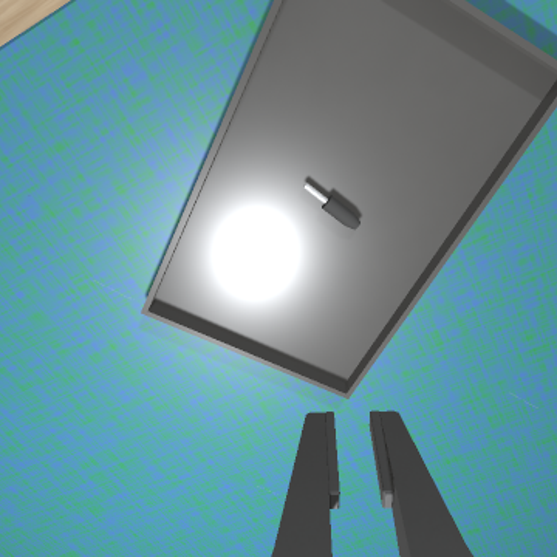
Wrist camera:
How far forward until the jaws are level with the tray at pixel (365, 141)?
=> 213 mm in the pointing direction.
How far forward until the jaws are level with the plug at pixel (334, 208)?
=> 202 mm in the pointing direction.
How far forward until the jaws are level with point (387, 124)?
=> 213 mm in the pointing direction.
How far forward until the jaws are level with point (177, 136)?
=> 217 mm in the pointing direction.
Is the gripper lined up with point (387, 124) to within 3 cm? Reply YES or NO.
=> NO
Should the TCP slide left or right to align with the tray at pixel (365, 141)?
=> That's right.
